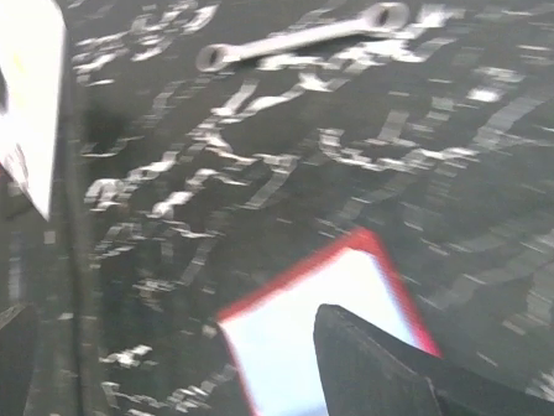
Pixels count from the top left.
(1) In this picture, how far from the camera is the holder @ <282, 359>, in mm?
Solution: 290 millimetres
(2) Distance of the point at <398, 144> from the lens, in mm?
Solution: 304 millimetres
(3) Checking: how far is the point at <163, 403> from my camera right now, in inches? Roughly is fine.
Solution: 13 inches
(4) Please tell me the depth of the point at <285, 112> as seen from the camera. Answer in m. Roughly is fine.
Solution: 0.35 metres
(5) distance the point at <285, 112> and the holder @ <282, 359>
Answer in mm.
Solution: 152 millimetres
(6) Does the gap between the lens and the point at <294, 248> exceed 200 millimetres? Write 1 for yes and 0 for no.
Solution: 1
